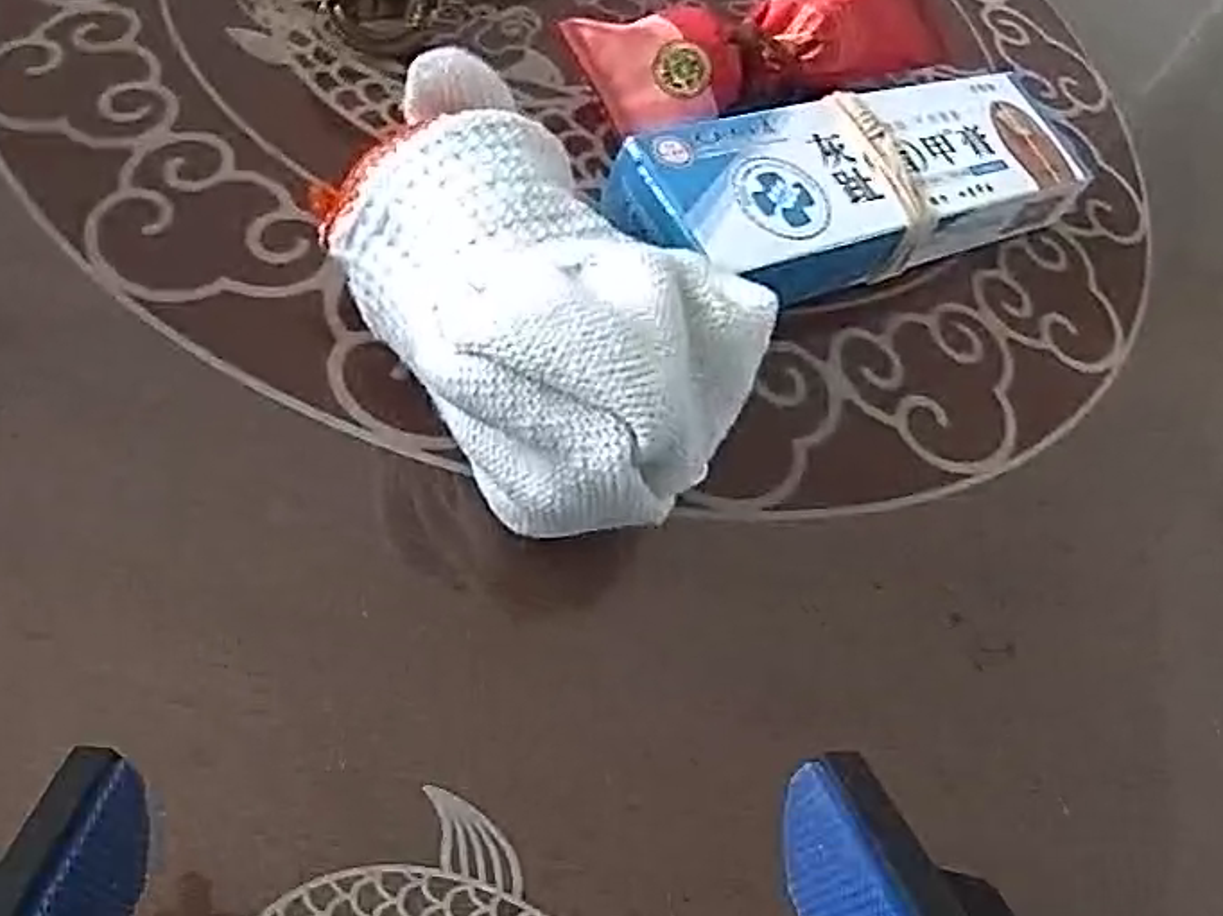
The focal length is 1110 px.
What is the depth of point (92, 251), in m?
0.229
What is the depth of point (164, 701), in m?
0.191
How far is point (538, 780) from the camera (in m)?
0.196
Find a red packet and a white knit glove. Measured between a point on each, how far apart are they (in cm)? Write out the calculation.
Red packet: pixel (856, 27), depth ~ 26.1 cm
White knit glove: pixel (587, 366), depth ~ 17.7 cm
Difference across the image ~ 13.3 cm
Depth difference = 26.1 - 17.7 = 8.4 cm
Distance = sqrt(difference across the image**2 + depth difference**2) = sqrt(13.3**2 + 8.4**2) = 15.7 cm
